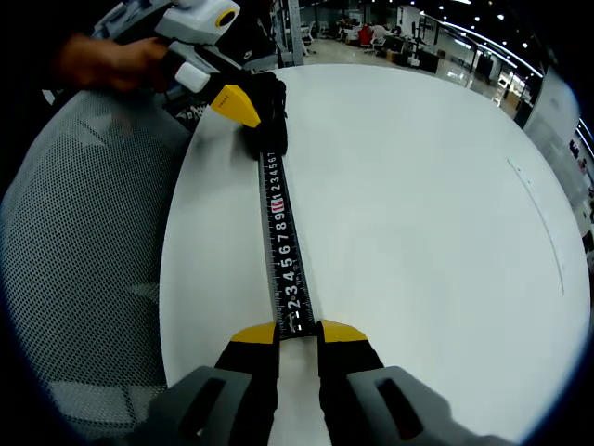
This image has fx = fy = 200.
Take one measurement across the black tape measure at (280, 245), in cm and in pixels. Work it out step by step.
True span ≈ 2.3 cm
Endpoints: (266, 248), (297, 242)
Span in the image = √((297 − 266)² + (248 − 242)²) = 32 px
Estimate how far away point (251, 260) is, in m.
0.151
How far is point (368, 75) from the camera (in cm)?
34.5
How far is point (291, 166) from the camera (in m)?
0.196
